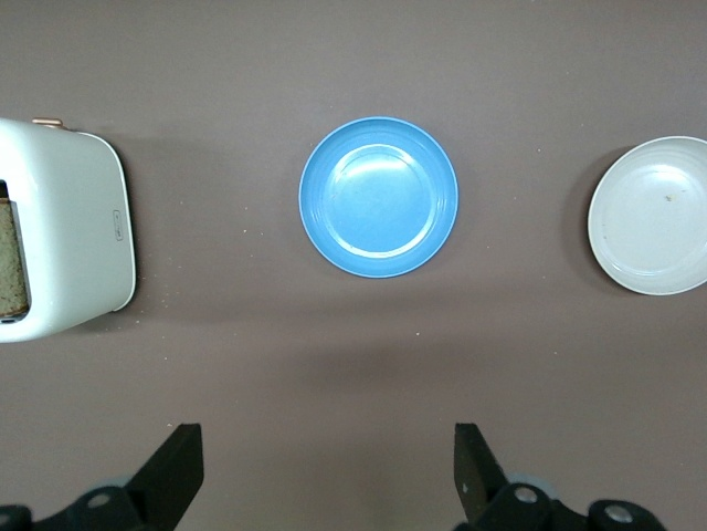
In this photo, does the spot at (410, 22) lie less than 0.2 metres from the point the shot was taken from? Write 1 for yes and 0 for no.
0
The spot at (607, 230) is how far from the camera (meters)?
0.543 metres
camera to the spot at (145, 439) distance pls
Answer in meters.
0.620 metres
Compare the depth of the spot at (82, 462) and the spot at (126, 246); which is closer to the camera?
The spot at (126, 246)
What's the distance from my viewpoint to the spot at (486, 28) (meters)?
0.522 metres
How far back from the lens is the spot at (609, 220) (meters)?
0.541 metres
